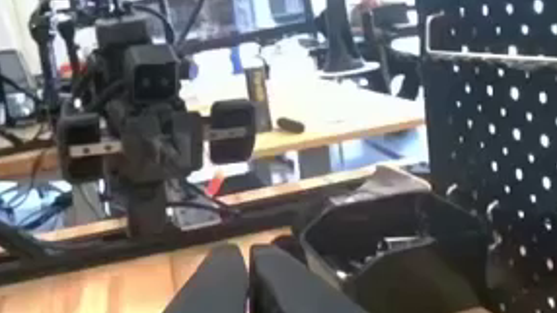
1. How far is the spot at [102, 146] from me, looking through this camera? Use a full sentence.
Relative to the camera, the spot at [102, 146] sits at a depth of 56.8 cm.
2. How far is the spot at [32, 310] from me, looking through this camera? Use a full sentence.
Relative to the camera, the spot at [32, 310] sits at a depth of 64.2 cm.
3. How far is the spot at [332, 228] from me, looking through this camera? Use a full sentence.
Relative to the camera, the spot at [332, 228] sits at a depth of 48.9 cm.
